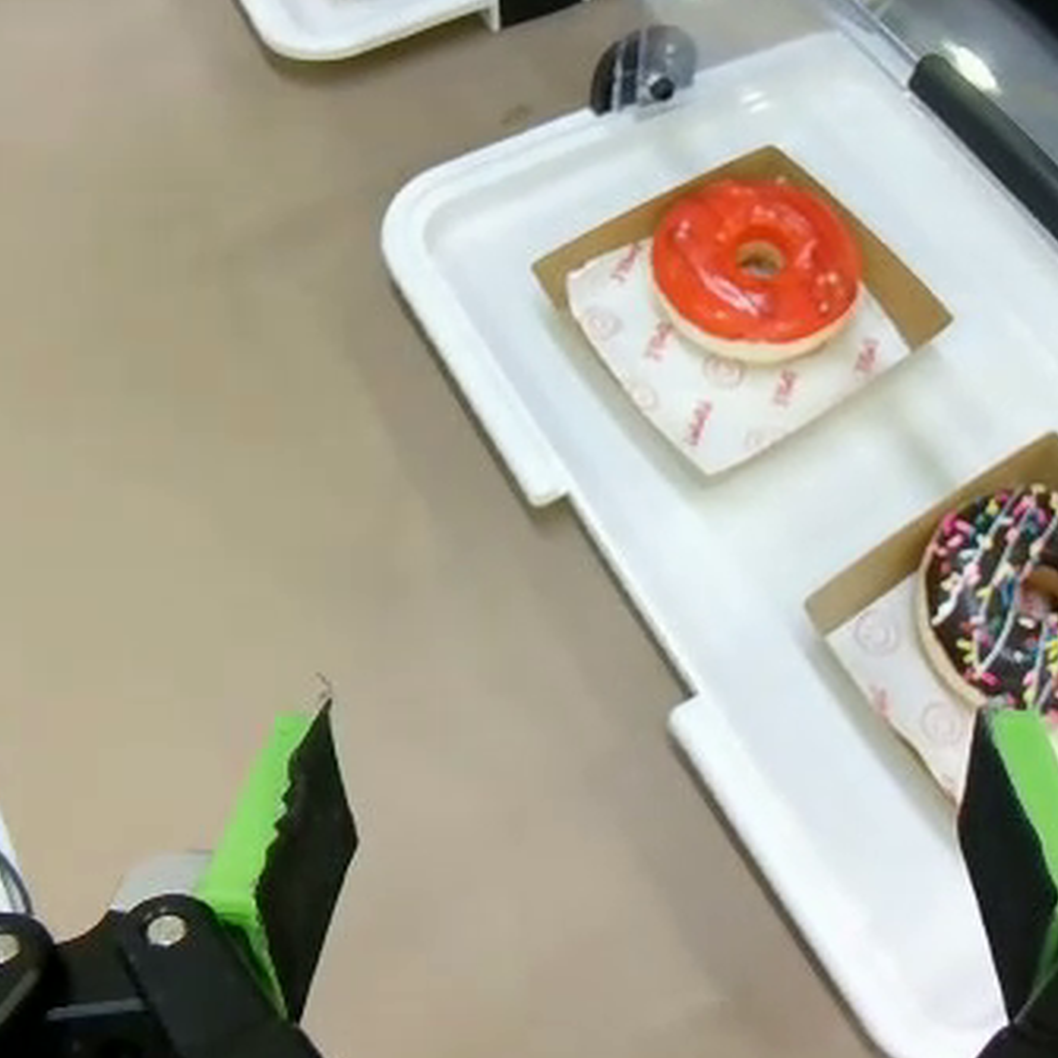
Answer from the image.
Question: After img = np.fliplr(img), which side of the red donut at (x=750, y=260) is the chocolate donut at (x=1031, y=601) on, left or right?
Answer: left

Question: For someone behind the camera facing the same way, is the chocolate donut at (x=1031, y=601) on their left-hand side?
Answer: no

